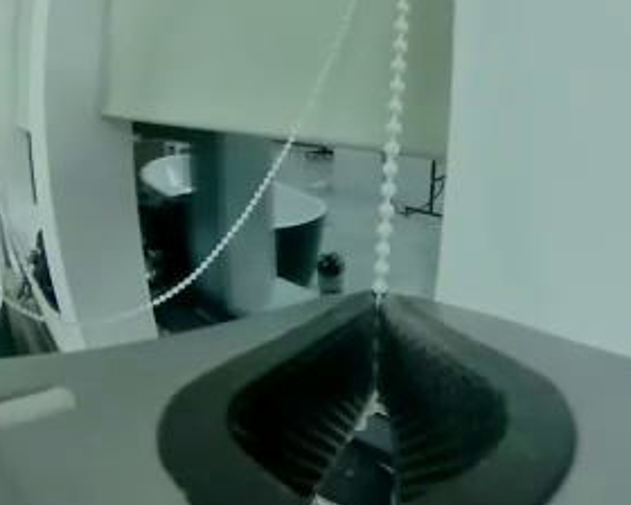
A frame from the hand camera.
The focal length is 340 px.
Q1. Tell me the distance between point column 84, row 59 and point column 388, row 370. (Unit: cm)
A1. approx. 78.8 cm

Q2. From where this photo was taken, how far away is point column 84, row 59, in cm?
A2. approx. 57.4 cm

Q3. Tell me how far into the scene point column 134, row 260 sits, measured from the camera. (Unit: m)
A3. approx. 0.818 m

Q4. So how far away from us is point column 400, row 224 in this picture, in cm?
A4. approx. 285.7 cm

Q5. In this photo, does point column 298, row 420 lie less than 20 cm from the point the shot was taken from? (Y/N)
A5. Y

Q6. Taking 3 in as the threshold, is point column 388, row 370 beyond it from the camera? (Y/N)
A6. Y

